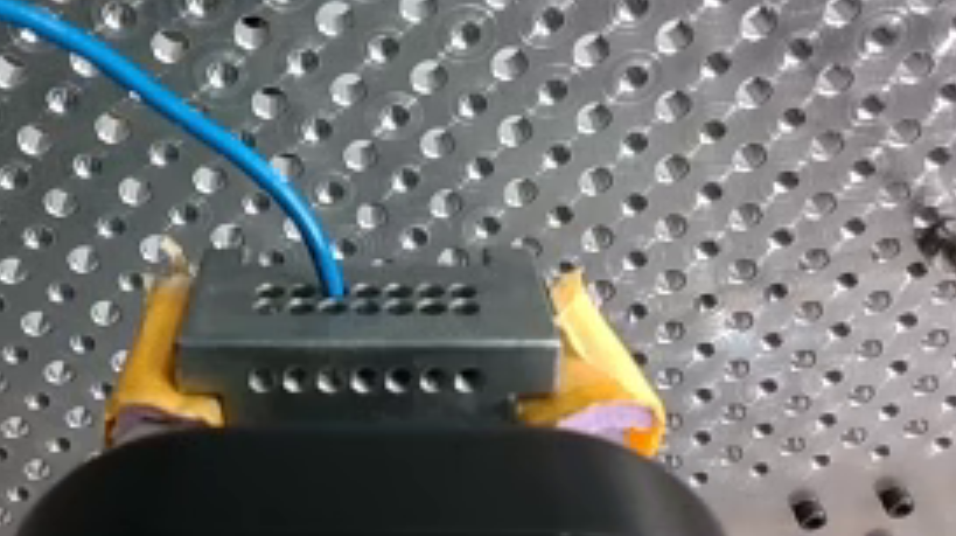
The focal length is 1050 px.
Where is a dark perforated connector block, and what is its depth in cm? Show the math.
Location: (418, 352)
Endpoints: (180, 338), (555, 338)
Apparent size = 555 - 180 = 375 px
Actual size: about 4.0 cm
Distance from the camera = focal length * actual size / apparent size = 1050 * 4.0 / 375 = 11.2 cm
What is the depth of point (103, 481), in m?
0.081
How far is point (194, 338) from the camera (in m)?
0.112
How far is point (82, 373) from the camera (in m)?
0.314
